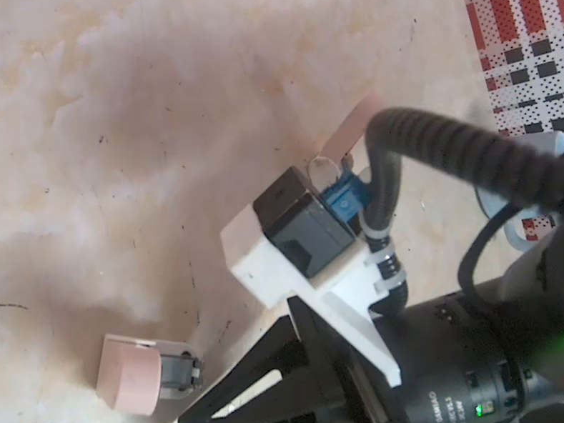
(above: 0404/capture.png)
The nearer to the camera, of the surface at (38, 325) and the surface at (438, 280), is the surface at (38, 325).
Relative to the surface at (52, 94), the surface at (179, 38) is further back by 71 mm.
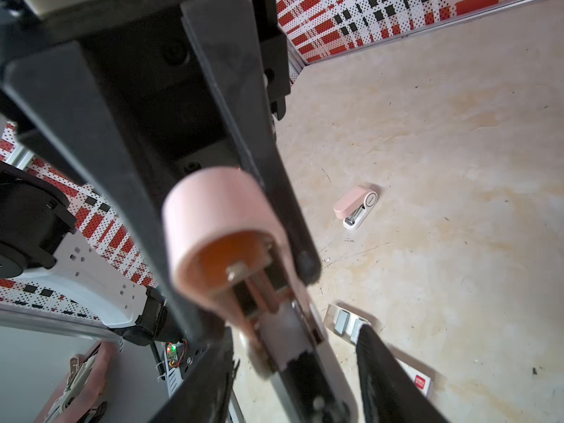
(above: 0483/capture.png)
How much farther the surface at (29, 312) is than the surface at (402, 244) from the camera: 352 mm.
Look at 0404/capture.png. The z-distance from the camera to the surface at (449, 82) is 640 mm.
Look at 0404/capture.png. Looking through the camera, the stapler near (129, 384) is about 220 mm away.
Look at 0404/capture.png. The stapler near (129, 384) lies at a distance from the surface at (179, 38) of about 195 mm.
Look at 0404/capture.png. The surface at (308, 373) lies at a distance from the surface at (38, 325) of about 127 mm.
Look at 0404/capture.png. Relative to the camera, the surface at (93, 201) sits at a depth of 241 mm.
